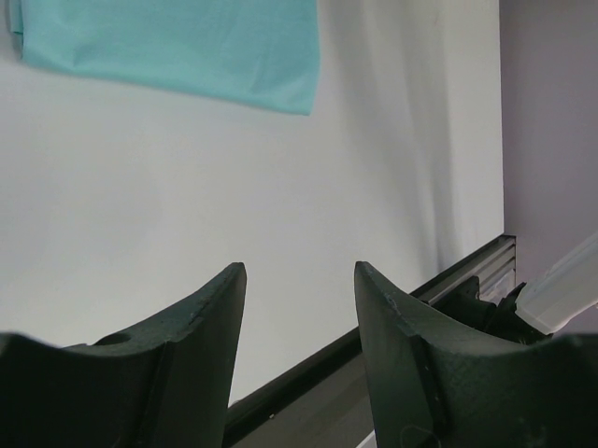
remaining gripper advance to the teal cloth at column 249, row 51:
23.4 cm
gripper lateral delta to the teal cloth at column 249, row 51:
left 4.0 cm
